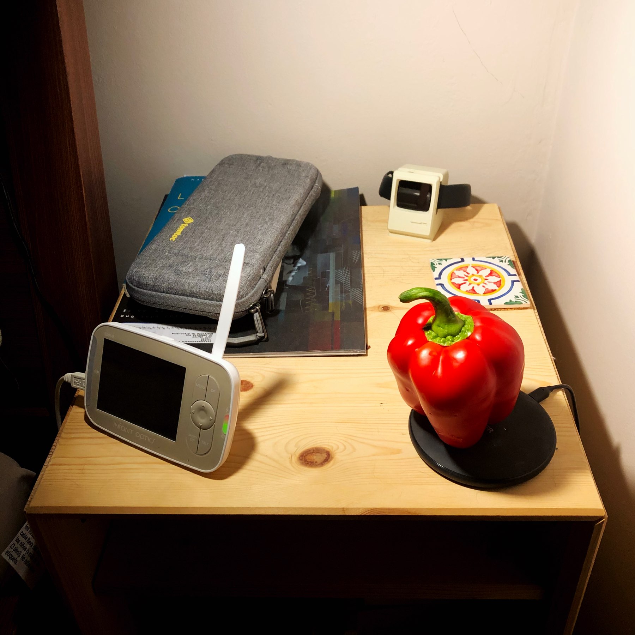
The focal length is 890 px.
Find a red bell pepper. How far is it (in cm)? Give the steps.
Location: (457, 364)
Endpoints: (417, 287), (484, 429)
Size in pixels = sqrt((484 - 417)^2 + (429 - 287)^2) = 157 px
Physical size ≈ 10.7 cm
Depth = focal length * physical size / size in pixels = 890 * 10.7 / 157 = 60.7 cm
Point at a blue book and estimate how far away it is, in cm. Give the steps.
Location: (172, 204)
Endpoints: (139, 252), (193, 176)
Size in pixels = sqrt((193 - 139)^2 + (252 - 176)^2) = 93 px
Physical size ≈ 9.5 cm
Depth = focal length * physical size / size in pixels = 890 * 9.5 / 93 = 90.9 cm
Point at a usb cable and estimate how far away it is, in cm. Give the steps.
Location: (73, 382)
Endpoints: (57, 428), (76, 373)
Size in pixels = sqrt((76 - 57)^2 + (428 - 373)^2) = 58 px
Physical size ≈ 4.7 cm
Depth = focal length * physical size / size in pixels = 890 * 4.7 / 58 = 72.1 cm
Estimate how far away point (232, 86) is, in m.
0.92
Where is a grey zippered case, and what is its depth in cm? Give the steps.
Location: (223, 225)
Endpoints: (149, 304), (310, 164)
Size in pixels = sqrt((310 - 149)^2 + (304 - 164)^2) = 213 px
Physical size ≈ 19.4 cm
Depth = focal length * physical size / size in pixels = 890 * 19.4 / 213 = 81.1 cm
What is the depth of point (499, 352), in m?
0.60
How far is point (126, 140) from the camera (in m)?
0.96
